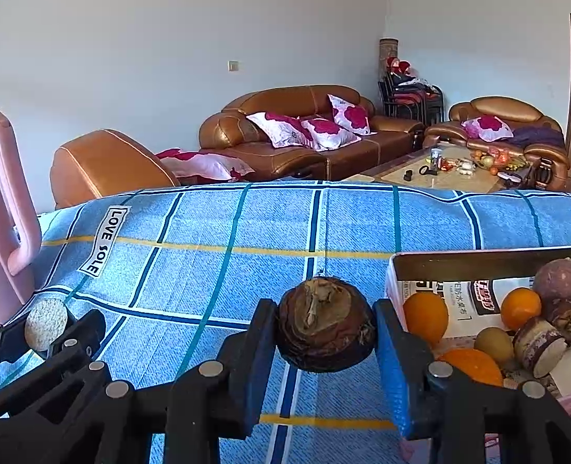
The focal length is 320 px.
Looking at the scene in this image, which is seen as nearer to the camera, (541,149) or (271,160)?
(271,160)

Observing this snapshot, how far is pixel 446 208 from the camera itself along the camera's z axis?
0.287m

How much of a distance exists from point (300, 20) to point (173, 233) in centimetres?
325.7

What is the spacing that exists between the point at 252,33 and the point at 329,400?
2.961 meters

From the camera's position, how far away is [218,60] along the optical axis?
2329 millimetres

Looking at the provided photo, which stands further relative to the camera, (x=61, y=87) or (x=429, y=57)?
(x=429, y=57)

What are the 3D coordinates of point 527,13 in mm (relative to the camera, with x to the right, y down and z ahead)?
(2815, -2657, 2322)

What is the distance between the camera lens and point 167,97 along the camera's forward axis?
7.046 feet

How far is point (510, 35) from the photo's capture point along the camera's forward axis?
2608 millimetres

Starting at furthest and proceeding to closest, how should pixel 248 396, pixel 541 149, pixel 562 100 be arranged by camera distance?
pixel 562 100, pixel 541 149, pixel 248 396

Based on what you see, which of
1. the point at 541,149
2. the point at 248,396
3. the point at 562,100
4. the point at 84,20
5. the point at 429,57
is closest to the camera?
the point at 248,396

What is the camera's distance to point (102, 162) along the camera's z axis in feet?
3.188

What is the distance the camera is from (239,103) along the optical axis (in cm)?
244.0

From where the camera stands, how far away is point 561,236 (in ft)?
0.791

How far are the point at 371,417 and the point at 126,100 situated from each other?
237.2cm

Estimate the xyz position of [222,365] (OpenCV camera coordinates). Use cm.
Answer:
(-1.8, 3.6, 8.0)

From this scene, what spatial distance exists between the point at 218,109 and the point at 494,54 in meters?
3.314

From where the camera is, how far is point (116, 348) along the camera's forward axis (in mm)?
221

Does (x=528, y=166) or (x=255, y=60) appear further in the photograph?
(x=255, y=60)

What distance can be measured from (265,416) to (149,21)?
253.1 cm

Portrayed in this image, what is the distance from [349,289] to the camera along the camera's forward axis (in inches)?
4.39

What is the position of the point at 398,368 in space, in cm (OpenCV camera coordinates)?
(2.9, 3.7, 7.6)

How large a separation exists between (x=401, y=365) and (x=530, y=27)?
4.415 m
